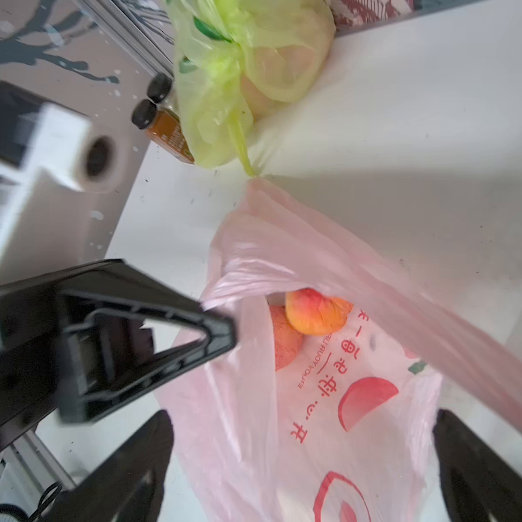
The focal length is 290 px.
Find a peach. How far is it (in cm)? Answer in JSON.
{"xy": [318, 314], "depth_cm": 27.9}
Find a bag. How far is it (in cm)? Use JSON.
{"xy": [252, 48], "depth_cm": 29.3}
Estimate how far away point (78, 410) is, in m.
0.14
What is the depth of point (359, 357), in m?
0.29
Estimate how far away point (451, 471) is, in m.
0.08
